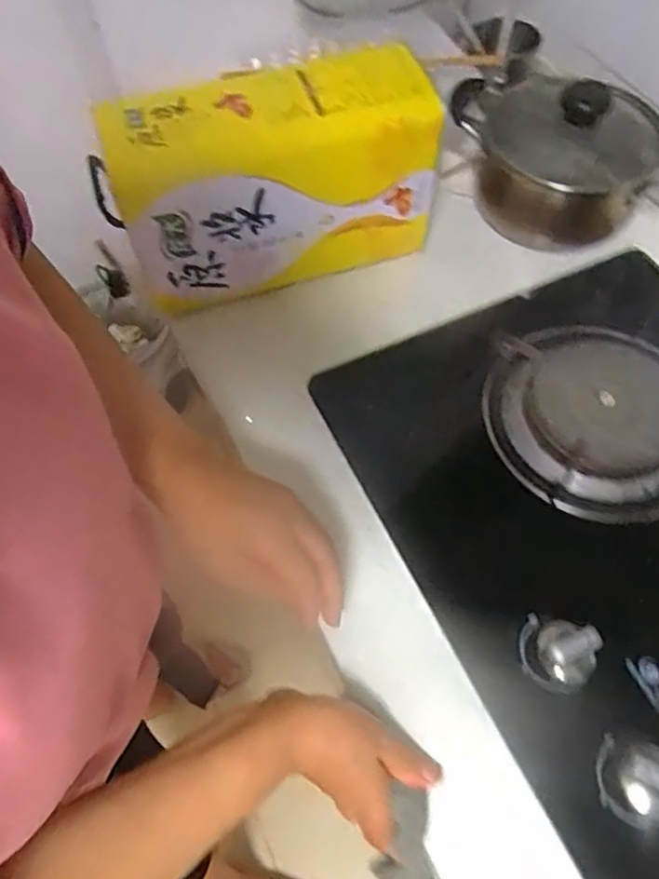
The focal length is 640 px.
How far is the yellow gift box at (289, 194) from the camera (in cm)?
60.6
